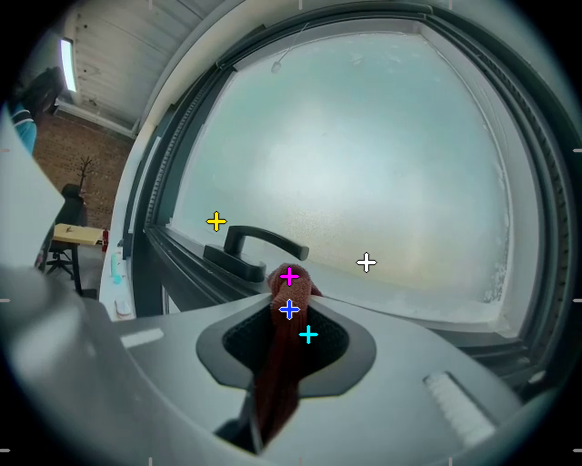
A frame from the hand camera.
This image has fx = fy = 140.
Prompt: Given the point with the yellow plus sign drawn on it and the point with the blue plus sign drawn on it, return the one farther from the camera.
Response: the point with the yellow plus sign drawn on it

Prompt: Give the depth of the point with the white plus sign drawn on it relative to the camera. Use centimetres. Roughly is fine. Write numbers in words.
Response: fourteen centimetres

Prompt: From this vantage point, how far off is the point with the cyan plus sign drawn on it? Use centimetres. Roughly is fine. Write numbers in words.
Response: eight centimetres

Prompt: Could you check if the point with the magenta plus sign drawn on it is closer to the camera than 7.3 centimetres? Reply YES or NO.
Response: NO

